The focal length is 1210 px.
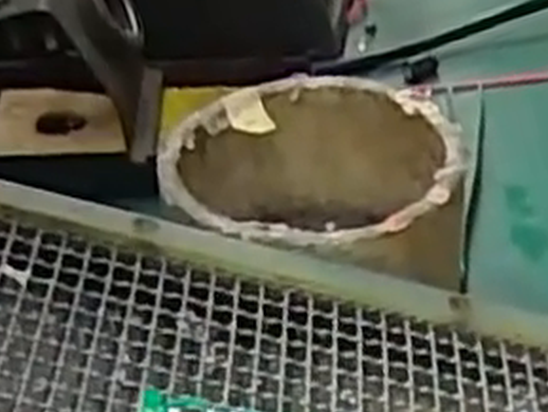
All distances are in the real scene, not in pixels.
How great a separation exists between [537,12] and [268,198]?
0.591 feet

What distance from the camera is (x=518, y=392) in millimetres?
306

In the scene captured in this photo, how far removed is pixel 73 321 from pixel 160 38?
0.24 m

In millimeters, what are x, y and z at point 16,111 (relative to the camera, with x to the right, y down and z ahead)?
(-99, -36, 468)

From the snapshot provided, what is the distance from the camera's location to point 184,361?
0.935ft

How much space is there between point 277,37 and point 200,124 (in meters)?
0.14

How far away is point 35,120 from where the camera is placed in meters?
0.46

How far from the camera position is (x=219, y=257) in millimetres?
312

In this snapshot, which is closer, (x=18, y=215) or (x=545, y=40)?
(x=18, y=215)

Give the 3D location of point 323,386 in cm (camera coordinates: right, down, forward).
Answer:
(1.2, 4.3, 29.0)

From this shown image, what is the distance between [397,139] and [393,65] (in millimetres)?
121

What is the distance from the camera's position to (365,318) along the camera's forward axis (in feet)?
1.02

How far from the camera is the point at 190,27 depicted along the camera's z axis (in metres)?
0.51

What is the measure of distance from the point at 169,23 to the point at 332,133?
0.435 ft

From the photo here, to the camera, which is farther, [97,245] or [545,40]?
[545,40]

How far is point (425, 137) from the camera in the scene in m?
0.38

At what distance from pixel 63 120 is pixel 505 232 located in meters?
0.17

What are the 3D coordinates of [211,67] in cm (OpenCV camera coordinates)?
(-2.5, -5.4, 48.2)

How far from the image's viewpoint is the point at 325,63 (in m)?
0.51

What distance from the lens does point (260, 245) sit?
1.048 ft
